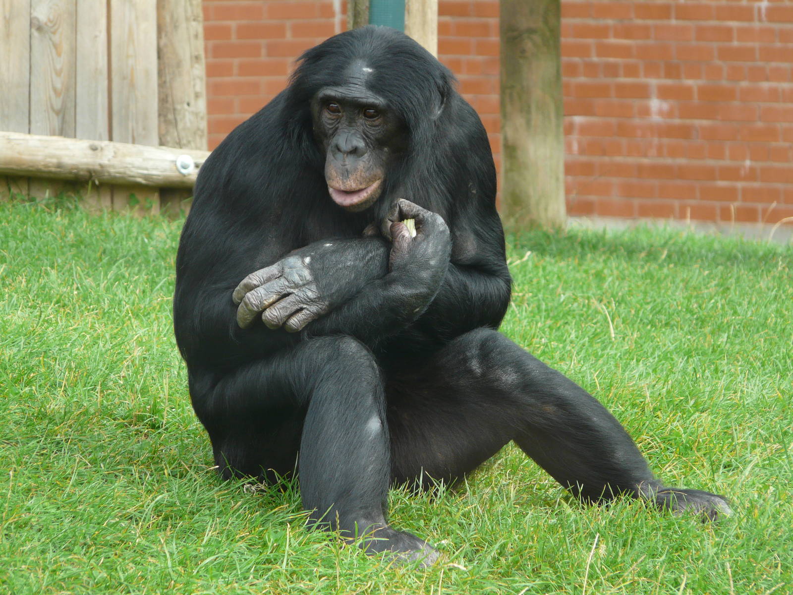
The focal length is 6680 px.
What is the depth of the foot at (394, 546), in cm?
950.0
